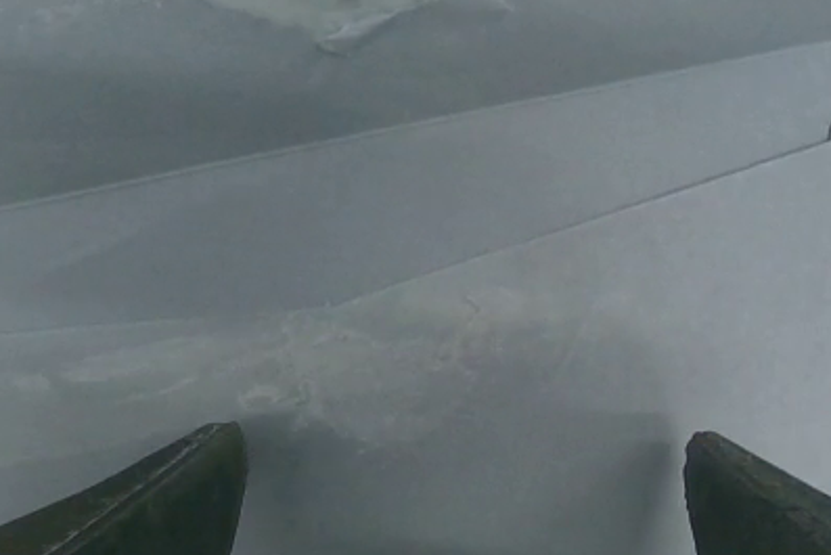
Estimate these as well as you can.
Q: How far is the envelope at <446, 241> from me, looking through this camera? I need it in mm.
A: 150 mm
